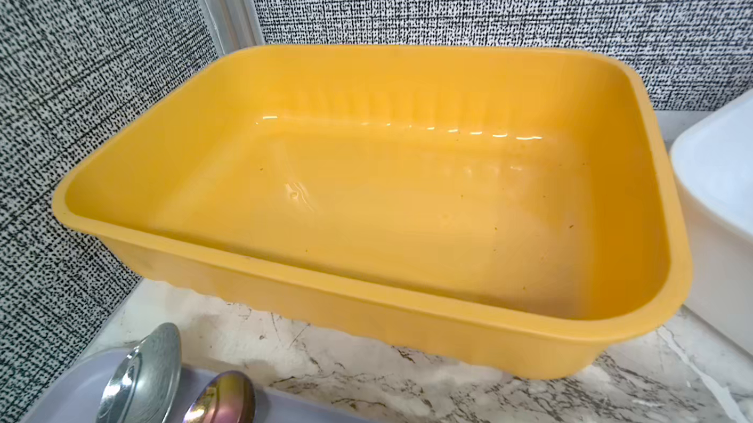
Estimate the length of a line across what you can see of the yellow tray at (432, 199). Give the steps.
Real size ≈ 33.3 cm
Opposite edges: (53, 202), (680, 216)
Size in pixels = √((680 − 53)² + (216 − 202)²) = 627 px
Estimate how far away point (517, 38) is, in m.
0.380
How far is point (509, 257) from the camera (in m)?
0.234
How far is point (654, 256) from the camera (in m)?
0.157
